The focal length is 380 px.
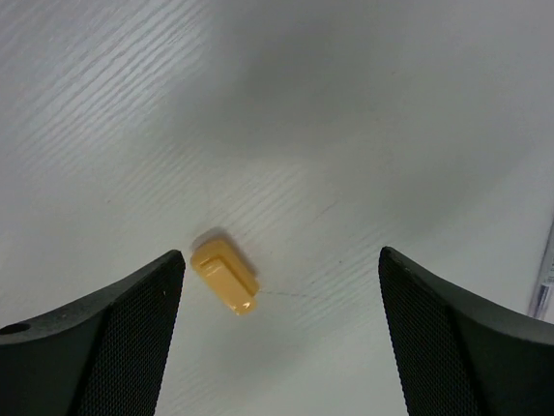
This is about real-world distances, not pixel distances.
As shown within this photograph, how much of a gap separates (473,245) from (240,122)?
0.556ft

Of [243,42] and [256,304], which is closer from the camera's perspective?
[243,42]

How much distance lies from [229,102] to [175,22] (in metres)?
0.042

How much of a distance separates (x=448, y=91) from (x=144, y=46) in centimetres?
15.4

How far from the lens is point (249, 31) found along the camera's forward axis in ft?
0.578

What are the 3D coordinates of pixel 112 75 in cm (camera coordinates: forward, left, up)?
(17.8, 7.7, 6.2)

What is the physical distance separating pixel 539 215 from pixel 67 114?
28.1cm

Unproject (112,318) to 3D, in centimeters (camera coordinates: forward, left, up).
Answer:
(8.8, 3.8, -2.6)

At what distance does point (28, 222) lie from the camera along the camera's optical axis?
0.667ft

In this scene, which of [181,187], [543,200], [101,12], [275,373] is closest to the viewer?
[101,12]

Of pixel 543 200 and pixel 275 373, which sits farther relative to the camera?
pixel 275 373

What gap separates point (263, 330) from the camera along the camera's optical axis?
254 millimetres

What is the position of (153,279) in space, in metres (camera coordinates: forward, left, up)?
(0.114, 0.037, -0.021)

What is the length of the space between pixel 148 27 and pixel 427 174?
16.5 cm

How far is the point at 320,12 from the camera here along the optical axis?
176 millimetres

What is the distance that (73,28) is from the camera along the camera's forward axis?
167 mm

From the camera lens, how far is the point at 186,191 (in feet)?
0.676

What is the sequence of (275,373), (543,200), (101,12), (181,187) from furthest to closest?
(275,373) > (543,200) > (181,187) > (101,12)

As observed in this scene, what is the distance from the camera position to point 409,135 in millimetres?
207

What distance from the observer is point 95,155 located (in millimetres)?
192

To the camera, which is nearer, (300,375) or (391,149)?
(391,149)

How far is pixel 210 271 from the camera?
212 mm

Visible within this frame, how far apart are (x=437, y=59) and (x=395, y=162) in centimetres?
5.6
